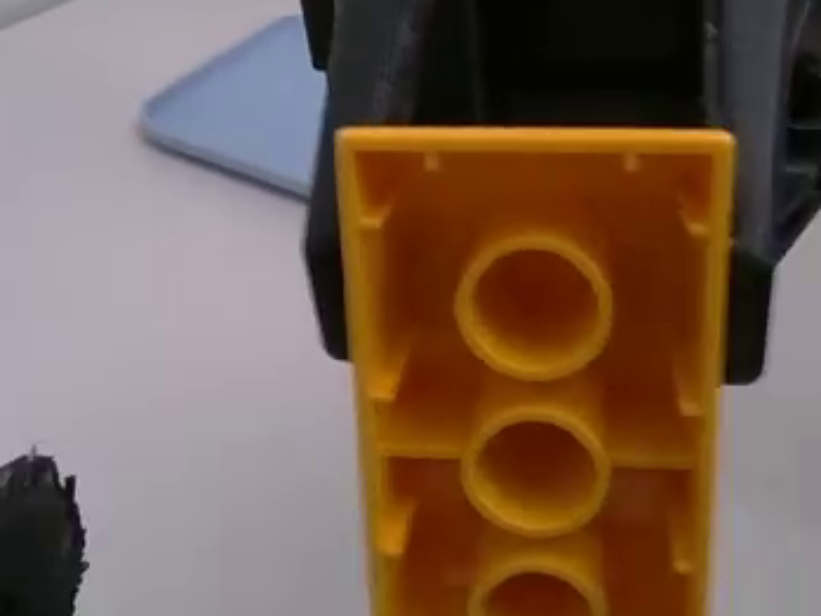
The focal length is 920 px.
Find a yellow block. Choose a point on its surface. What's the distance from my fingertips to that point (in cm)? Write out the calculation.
Where the fingertips would meet: pixel (509, 513), depth ≈ 9.5 cm
Yellow block: pixel (535, 271), depth ≈ 7.8 cm
Ahead = object depth - fingertip depth = 7.8 - 9.5 = -1.7 cm
Right of the fingertips ≈ 0.2 cm
Down from the fingertips ≈ -2.7 cm
Straight-line distance = √(ahead² + right² + down²) = √((-1.7)² + 0.2² + (-2.7)²) = 3.2 cm
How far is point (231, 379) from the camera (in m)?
0.417
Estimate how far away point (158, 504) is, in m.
0.350
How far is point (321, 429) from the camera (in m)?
0.407
